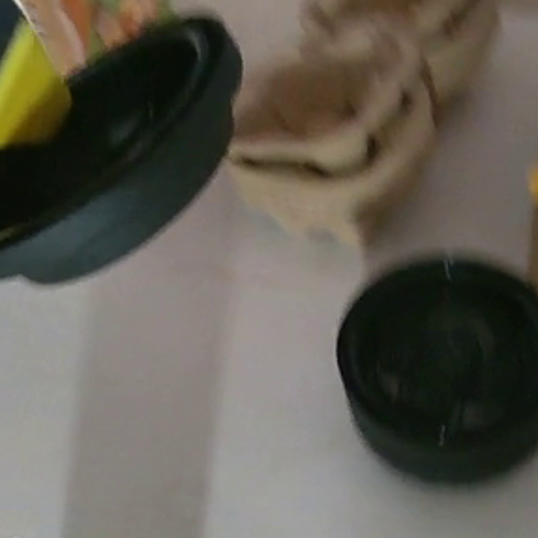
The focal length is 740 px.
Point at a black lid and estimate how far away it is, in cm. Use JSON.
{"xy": [448, 351], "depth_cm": 31.9}
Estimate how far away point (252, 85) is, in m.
0.427
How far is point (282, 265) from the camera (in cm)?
44.1
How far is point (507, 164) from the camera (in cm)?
43.9
